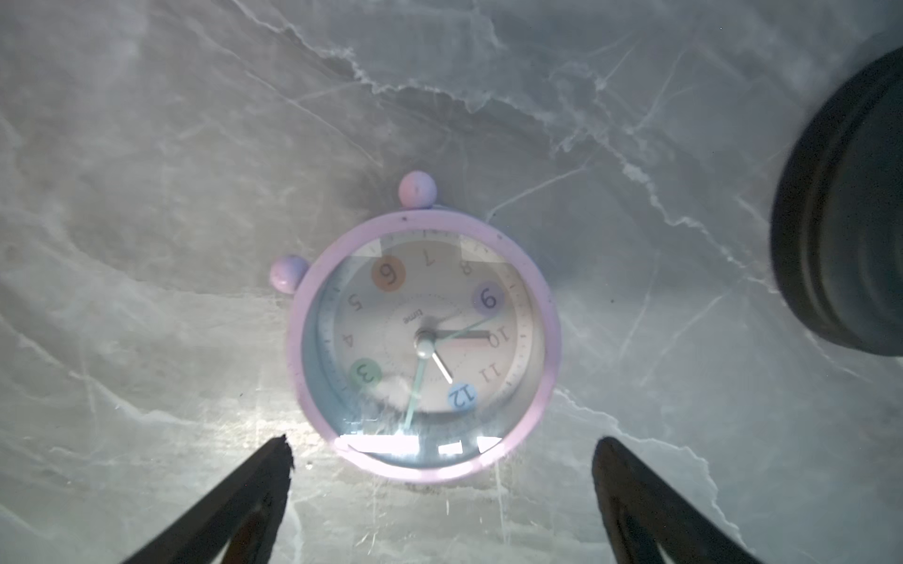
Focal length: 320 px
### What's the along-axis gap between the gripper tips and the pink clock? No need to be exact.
1 inch

